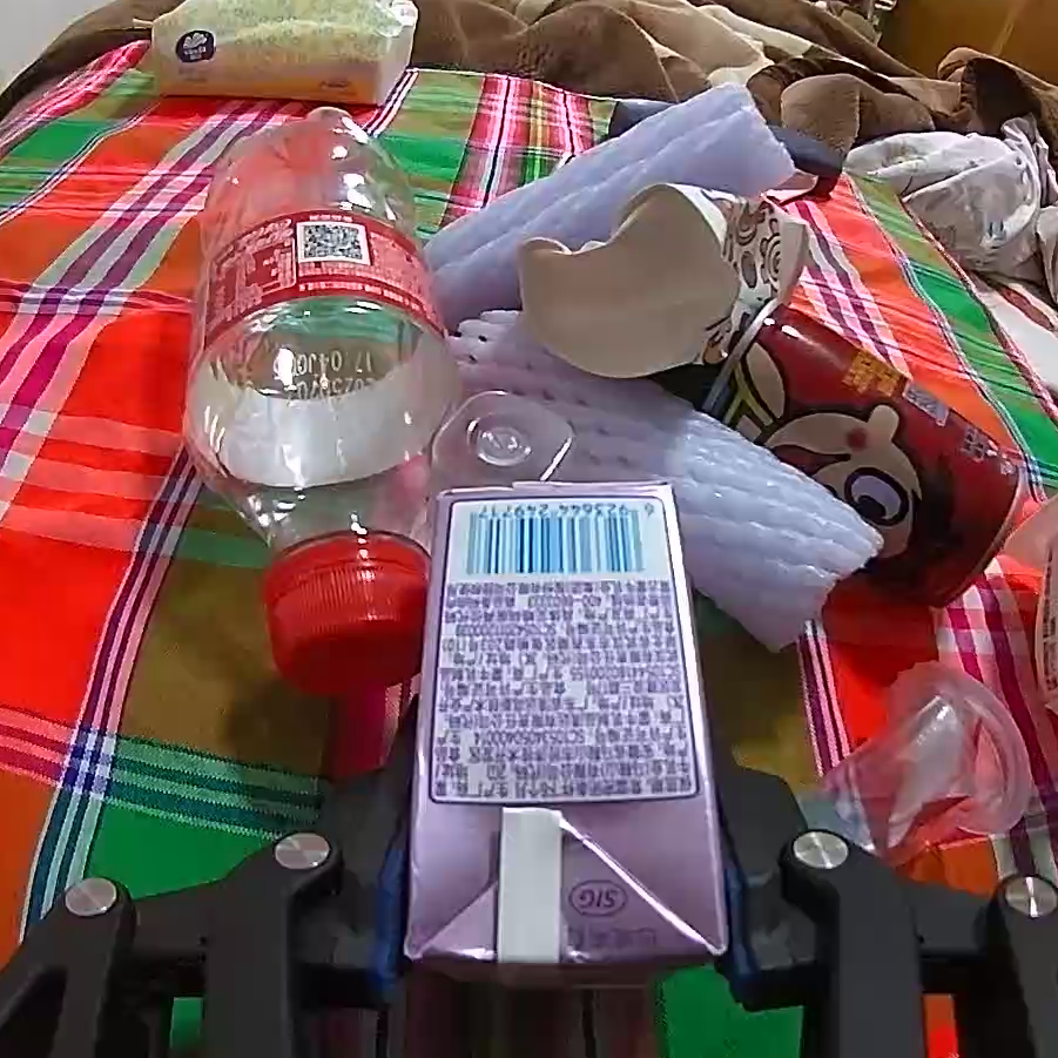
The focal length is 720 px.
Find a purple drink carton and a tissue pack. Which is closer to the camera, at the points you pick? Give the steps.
Purple drink carton: at (560, 703), depth ≈ 8.9 cm
Tissue pack: at (292, 33), depth ≈ 28.6 cm
Comparison: 8.9 < 28.6
Closer: purple drink carton
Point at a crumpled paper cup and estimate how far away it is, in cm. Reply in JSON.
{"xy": [655, 281], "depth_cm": 14.4}
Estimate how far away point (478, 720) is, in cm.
8.8
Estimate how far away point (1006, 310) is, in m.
0.658
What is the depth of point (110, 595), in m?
0.133
